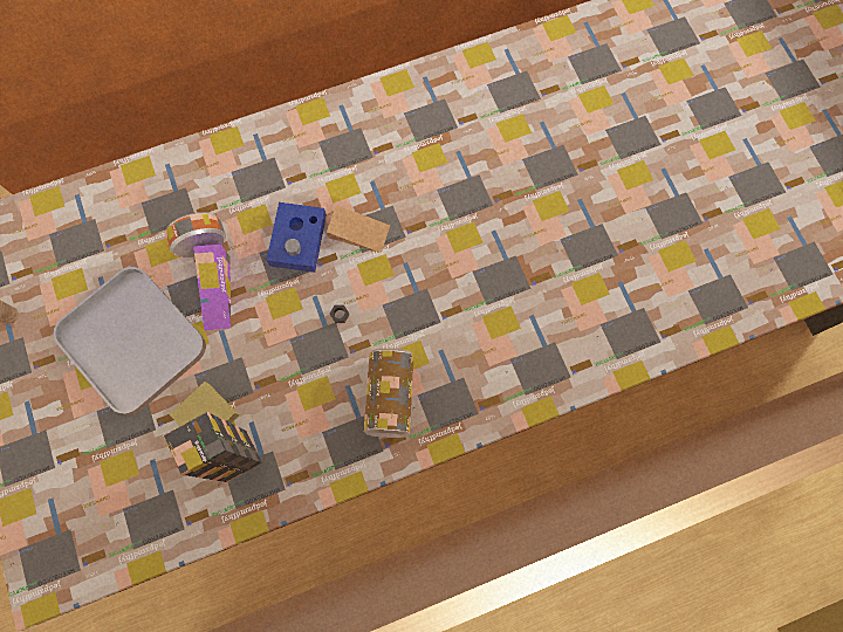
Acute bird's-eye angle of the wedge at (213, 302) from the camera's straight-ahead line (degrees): 6°
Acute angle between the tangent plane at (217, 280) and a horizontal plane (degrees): 25°
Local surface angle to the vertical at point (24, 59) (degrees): 0°
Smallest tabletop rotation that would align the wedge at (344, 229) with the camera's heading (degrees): 74°
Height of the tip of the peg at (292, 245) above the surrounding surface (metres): 0.015 metres
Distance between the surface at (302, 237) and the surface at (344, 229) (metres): 0.067 metres
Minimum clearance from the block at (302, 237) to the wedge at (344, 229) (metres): 0.011 metres
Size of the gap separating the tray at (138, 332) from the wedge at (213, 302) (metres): 0.007 metres
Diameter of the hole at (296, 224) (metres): 0.023 metres
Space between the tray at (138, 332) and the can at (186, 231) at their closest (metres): 0.054 metres
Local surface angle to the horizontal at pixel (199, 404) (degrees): 0°
